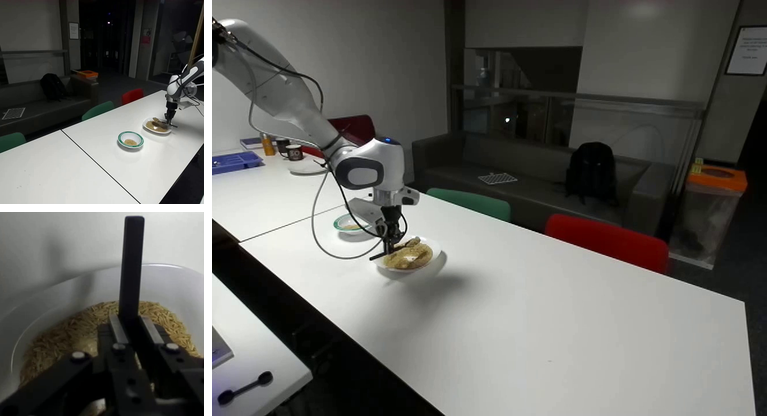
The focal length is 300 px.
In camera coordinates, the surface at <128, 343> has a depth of 0.14 m.
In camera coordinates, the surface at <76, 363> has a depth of 0.12 m.
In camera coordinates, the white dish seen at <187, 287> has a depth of 0.25 m.
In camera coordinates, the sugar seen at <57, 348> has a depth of 0.25 m.
